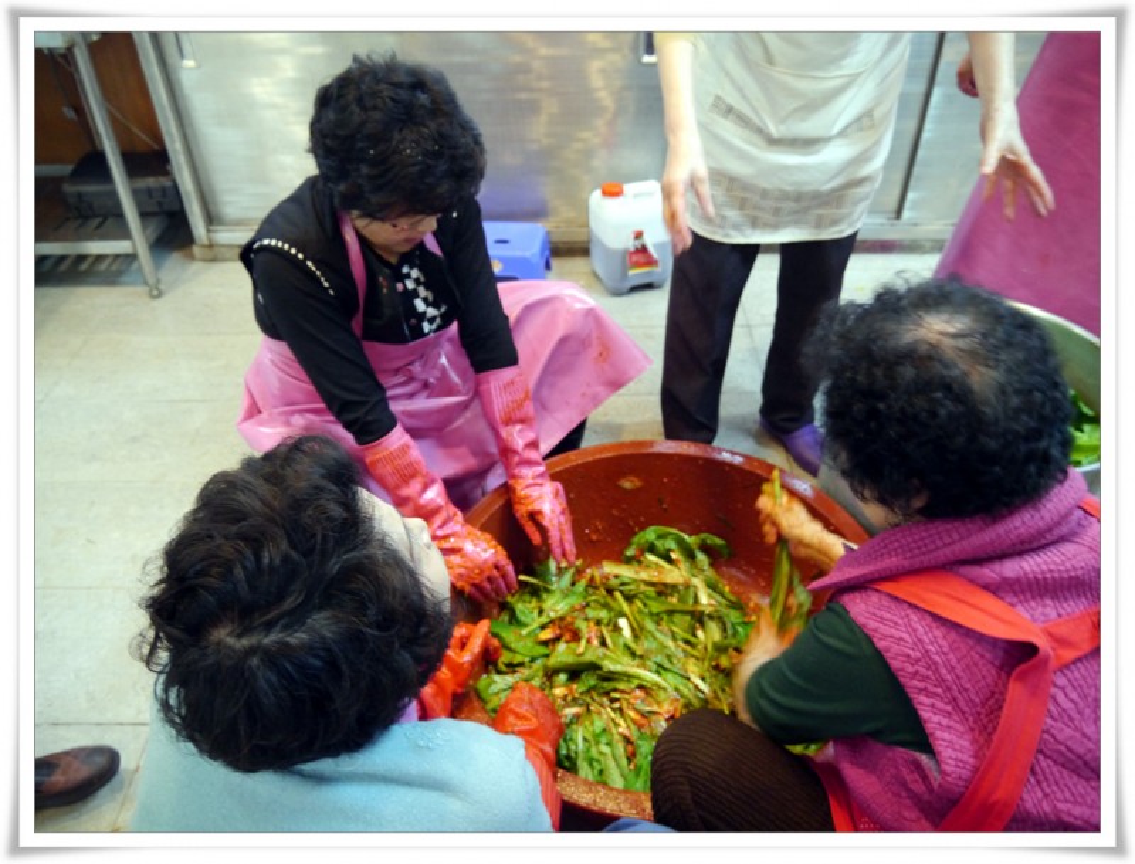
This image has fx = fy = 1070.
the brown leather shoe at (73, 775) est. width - 0.08 m
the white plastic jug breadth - 0.21 m
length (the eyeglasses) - 0.12 m
